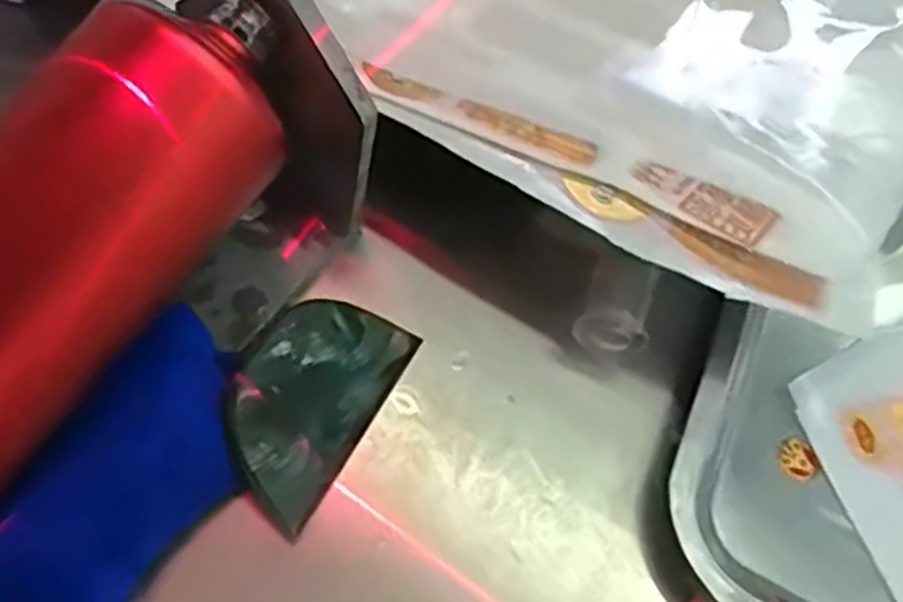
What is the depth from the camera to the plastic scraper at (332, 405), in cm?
34.0
